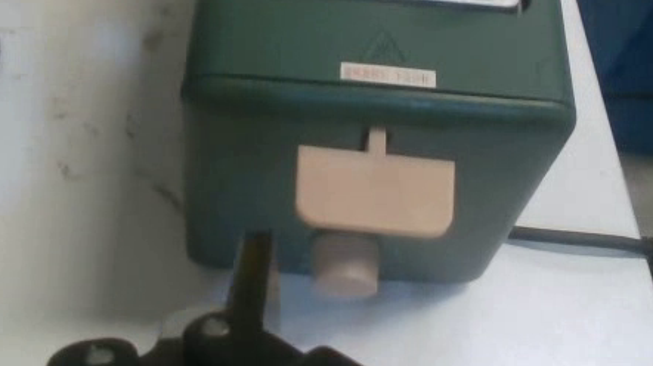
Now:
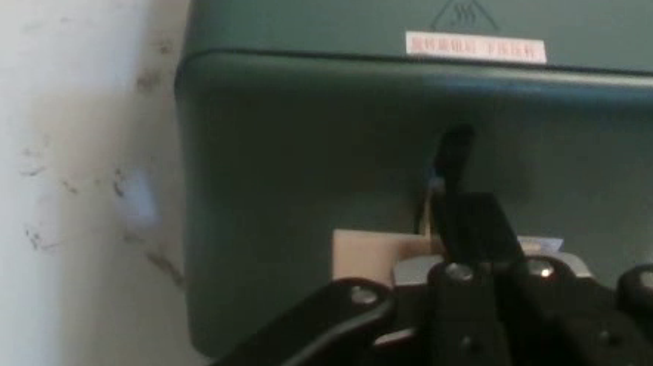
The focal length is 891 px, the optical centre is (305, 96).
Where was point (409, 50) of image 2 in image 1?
[342, 77]
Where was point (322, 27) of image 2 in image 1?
[284, 57]
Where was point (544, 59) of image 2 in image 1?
[434, 85]
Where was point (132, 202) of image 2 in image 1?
[140, 142]
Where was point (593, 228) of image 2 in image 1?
[473, 190]
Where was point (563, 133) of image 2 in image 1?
[447, 133]
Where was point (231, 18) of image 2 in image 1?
[220, 49]
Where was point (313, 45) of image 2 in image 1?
[277, 71]
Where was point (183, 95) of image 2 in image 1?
[187, 101]
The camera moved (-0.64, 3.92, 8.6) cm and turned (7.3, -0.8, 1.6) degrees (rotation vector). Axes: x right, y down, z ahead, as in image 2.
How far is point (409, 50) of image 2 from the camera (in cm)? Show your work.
Match in image 1: (342, 77)
Lens distortion: small
Without the rotation = (342, 77) rotated by (-7.3, 0.8, -1.6) degrees = (356, 190)
Shift in y = 190 - 50 = 140 px
Pixels from centre = 190 - 96 = 94 px
Depth = (focal length * move down - pixels from centre * move ahead) / shift = (891 * 3.92 - 94 * 8.6) / 140 = (3492.72 - 808.4) / 140 = 2684.32 / 140 = 19.2 cm
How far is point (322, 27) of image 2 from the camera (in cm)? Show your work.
Match in image 1: (284, 57)
Lens distortion: small
Without the rotation = (284, 57) rotated by (-7.3, 0.8, -1.6) degrees = (297, 171)
Shift in y = 171 - 27 = 144 px
Pixels from centre = 171 - 96 = 75 px
Depth = (focal length * move down - pixels from centre * move ahead) / shift = (891 * 3.92 - 75 * 8.6) / 144 = (3492.72 - 645) / 144 = 2847.72 / 144 = 19.8 cm
